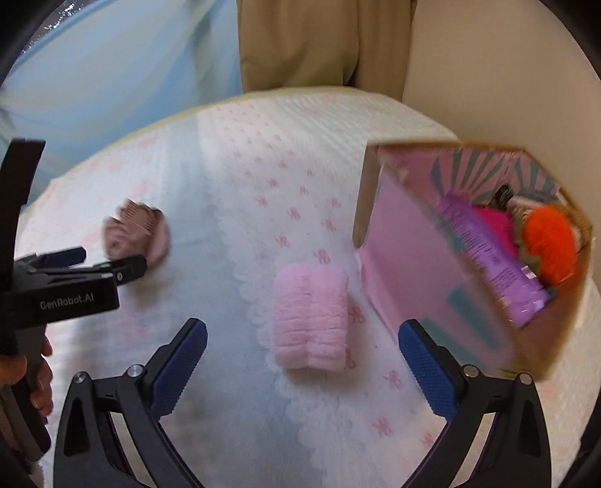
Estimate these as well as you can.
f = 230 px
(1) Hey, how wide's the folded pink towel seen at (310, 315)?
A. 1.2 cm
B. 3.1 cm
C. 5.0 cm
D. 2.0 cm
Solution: C
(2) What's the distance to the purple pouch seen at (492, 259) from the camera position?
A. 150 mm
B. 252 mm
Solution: A
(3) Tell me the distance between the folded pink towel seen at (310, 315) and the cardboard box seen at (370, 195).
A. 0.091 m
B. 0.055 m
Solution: A
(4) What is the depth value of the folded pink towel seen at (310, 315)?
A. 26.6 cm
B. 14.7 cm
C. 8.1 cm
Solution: B
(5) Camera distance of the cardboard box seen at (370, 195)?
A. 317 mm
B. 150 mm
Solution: B
